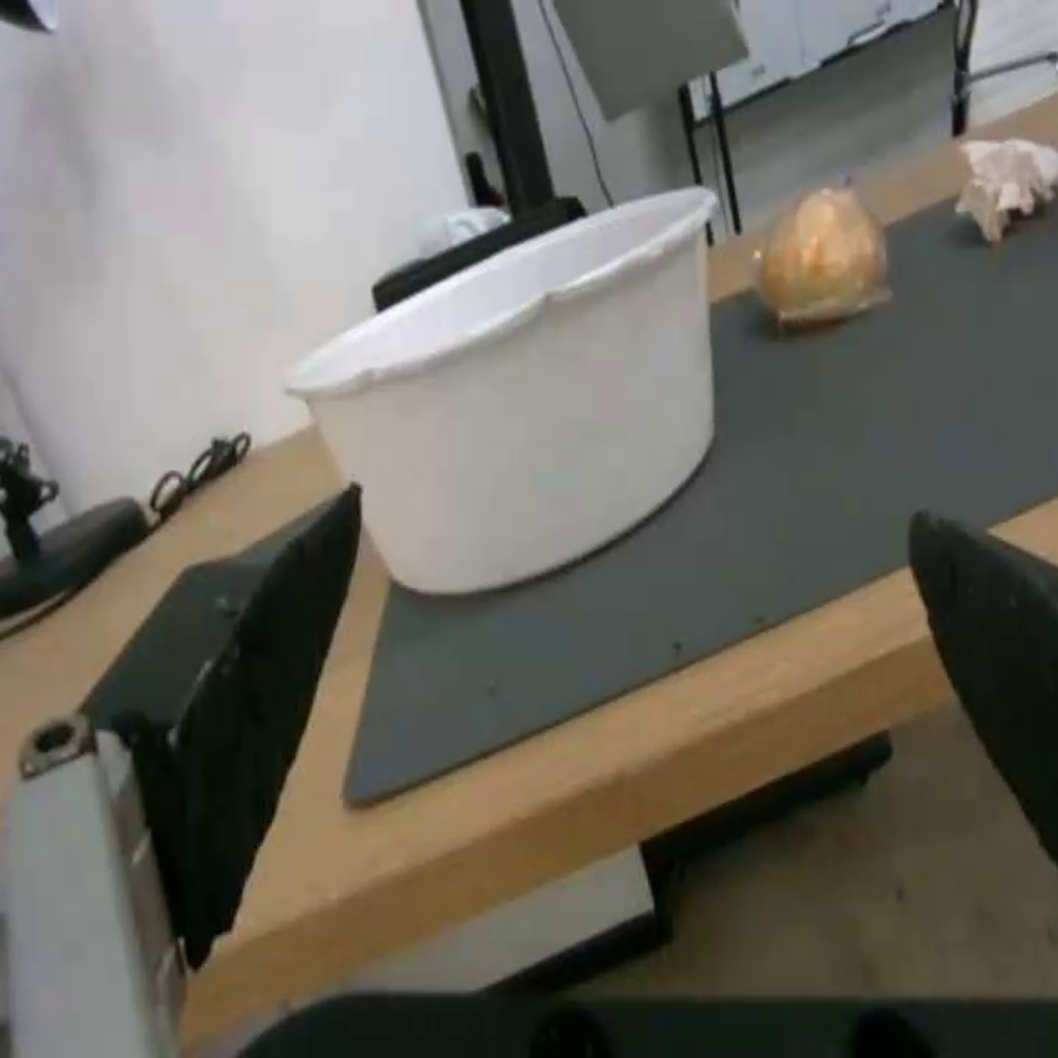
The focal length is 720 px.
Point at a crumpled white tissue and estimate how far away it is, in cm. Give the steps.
Position in the image: (1013, 181)
Endpoints: (961, 188), (1055, 195)
Size in the image = √((1055 − 961)² + (195 − 188)²) = 94 px
Physical size ≈ 6.1 cm
Depth = focal length × physical size / size in the image = 720 × 6.1 / 94 = 46.7 cm
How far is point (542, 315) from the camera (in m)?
0.278
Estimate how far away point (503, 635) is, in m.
0.308
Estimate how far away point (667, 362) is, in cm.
32.0
